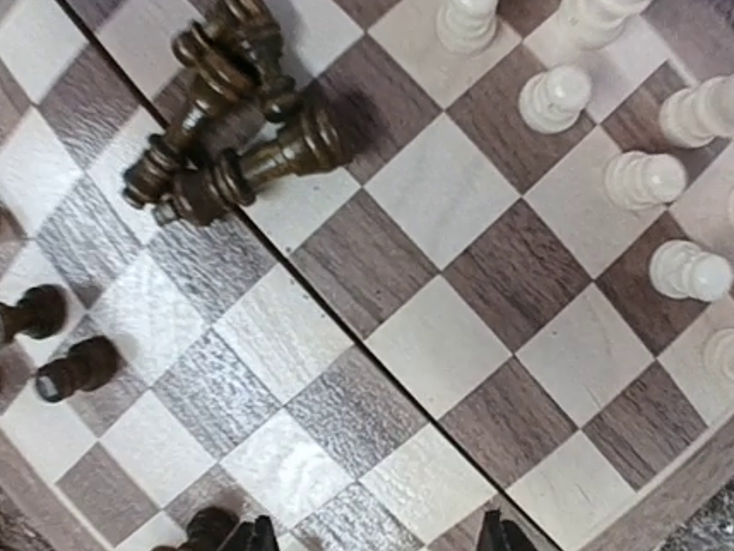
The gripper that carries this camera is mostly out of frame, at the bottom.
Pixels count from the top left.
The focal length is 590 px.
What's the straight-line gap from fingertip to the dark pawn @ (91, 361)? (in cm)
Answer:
10.8 cm
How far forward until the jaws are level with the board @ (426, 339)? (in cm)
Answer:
7.0 cm
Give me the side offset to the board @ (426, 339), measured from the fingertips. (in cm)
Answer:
right by 1.4 cm
